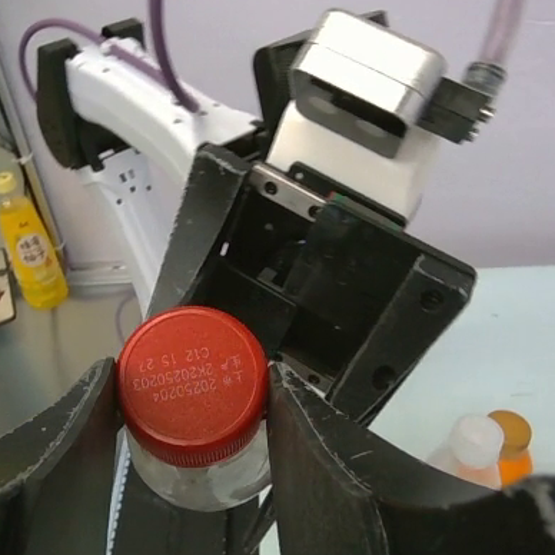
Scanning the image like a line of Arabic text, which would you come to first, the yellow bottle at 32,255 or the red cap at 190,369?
The red cap.
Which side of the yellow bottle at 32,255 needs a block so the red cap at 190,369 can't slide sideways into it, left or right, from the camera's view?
Right.
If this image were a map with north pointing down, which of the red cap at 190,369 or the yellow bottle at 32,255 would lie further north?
The red cap.
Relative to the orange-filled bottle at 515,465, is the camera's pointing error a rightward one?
No.
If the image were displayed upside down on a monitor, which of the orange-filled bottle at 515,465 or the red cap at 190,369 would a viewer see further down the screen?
The red cap.
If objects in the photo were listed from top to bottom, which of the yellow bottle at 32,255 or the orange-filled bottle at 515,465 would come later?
The orange-filled bottle.
